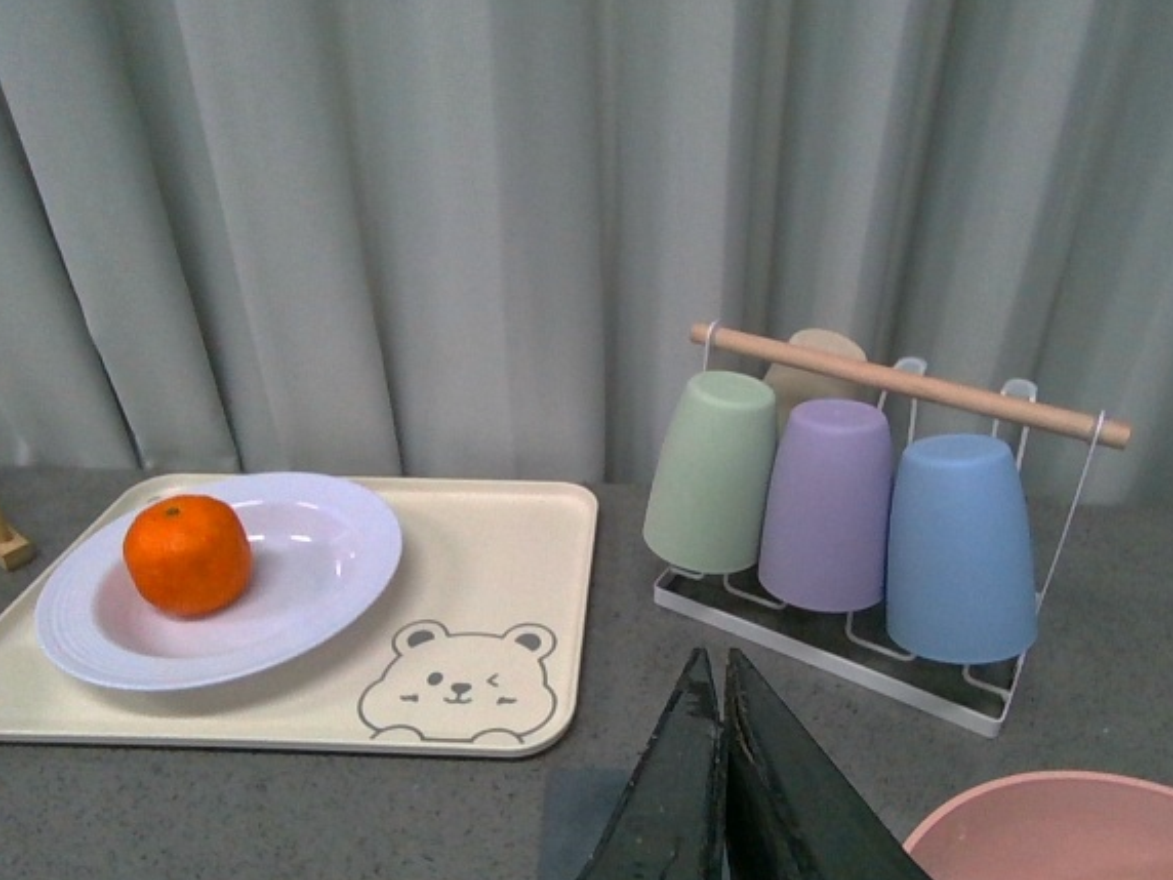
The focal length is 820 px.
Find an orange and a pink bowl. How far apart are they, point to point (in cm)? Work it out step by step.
Orange: pixel (187, 556), depth ≈ 51.5 cm
Pink bowl: pixel (1145, 856), depth ≈ 32.9 cm
Gap across the image ≈ 50.1 cm
Depth gap = 51.5 - 32.9 = 18.6 cm
Total distance = sqrt(gap across the image^2 + depth gap^2) = sqrt(50.1^2 + 18.6^2) = 53.4 cm
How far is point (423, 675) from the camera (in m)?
0.504
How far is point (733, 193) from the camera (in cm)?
58.3
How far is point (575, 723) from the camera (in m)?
0.478
